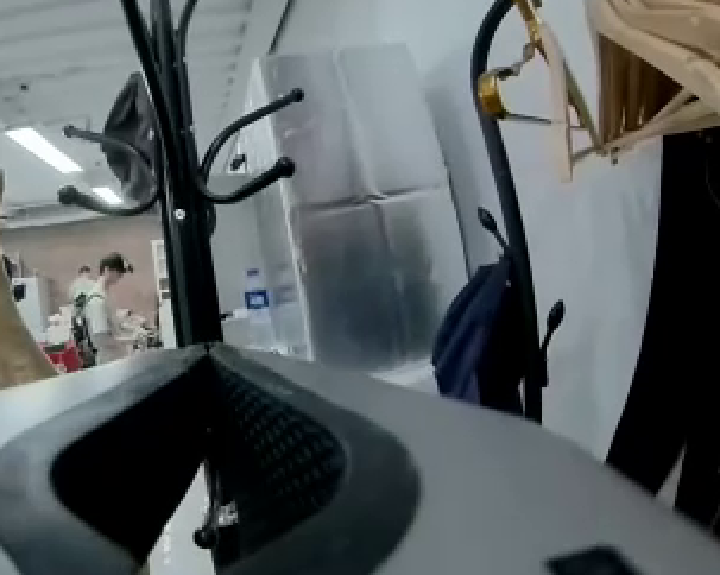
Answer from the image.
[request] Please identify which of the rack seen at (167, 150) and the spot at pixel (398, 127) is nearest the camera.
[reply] The rack seen at (167, 150).
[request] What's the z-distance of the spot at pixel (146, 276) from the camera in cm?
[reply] 462.6 centimeters.
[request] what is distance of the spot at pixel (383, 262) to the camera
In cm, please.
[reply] 71.8 centimeters.
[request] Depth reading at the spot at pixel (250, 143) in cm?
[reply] 89.5 centimeters.
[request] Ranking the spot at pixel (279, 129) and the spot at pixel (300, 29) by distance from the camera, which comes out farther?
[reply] The spot at pixel (300, 29).
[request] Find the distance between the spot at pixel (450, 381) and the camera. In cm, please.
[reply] 52.5 centimeters.
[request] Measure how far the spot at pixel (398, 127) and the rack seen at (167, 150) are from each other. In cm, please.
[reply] 51.4 centimeters.
